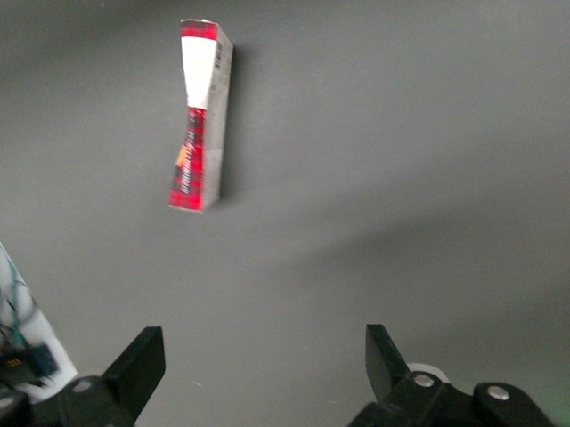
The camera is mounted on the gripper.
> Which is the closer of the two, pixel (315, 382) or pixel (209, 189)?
I'd say pixel (209, 189).
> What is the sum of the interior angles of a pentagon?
540 degrees
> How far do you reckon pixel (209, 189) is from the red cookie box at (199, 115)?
I'd say 10.0 centimeters.
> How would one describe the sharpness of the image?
Somewhat soft and slightly blurred
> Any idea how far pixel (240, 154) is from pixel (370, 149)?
Somewhere around 18.5 centimeters.
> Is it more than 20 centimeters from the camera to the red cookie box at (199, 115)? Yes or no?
Yes
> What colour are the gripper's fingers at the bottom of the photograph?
Black
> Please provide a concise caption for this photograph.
A small carton before a robotic gripper
